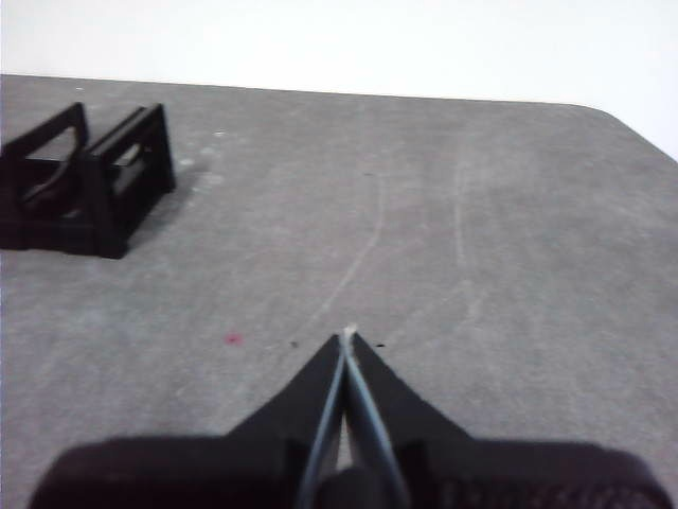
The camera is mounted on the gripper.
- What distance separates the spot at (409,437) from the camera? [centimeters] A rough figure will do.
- 8 centimeters
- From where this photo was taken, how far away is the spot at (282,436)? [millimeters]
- 77 millimeters
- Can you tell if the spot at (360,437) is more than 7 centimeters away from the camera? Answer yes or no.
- Yes
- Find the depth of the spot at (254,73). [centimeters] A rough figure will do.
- 70 centimeters
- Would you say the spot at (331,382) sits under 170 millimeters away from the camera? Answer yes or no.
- Yes
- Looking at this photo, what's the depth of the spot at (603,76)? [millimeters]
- 692 millimeters
